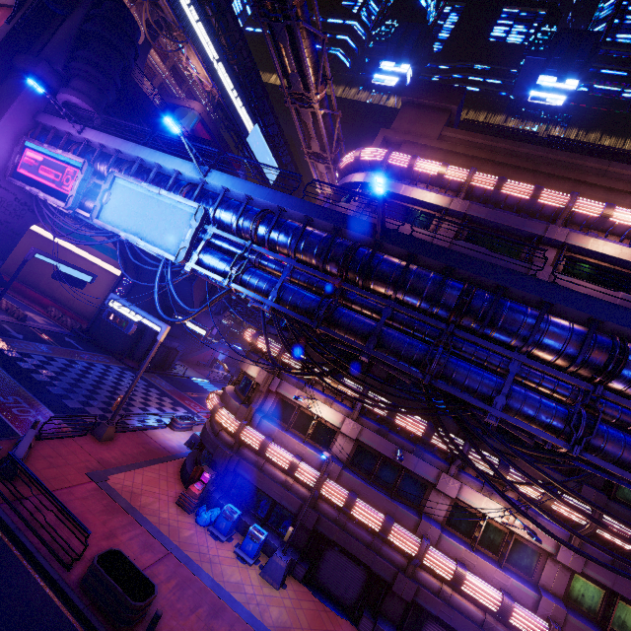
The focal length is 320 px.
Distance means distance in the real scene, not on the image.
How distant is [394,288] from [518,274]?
4.39 m

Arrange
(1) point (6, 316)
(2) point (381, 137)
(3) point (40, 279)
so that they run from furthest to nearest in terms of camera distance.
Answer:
(3) point (40, 279) → (1) point (6, 316) → (2) point (381, 137)

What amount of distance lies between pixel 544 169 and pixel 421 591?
23276mm

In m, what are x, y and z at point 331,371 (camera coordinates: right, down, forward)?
(0.72, 2.46, 13.95)

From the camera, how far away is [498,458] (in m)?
14.2

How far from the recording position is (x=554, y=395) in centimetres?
1195

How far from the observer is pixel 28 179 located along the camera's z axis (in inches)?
792

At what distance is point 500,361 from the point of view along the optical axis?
12516 millimetres

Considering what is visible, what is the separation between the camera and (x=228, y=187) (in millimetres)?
15961

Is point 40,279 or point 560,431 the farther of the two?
point 40,279

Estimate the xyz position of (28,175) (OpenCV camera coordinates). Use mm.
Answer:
(-18375, -8920, 20172)

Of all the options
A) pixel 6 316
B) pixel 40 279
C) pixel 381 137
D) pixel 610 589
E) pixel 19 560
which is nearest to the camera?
pixel 19 560

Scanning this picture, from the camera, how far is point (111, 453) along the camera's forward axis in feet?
56.2

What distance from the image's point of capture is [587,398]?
1072 cm

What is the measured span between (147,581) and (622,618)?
1808 cm

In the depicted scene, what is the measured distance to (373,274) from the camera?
1329 cm

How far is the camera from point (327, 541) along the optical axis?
50.3ft

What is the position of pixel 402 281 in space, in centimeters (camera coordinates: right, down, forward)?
(355, -139, 1285)

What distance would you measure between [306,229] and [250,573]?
1554 cm

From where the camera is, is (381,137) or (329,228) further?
(381,137)

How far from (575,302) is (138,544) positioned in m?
18.5

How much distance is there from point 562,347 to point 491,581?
34.0 feet

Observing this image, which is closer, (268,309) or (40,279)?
(268,309)
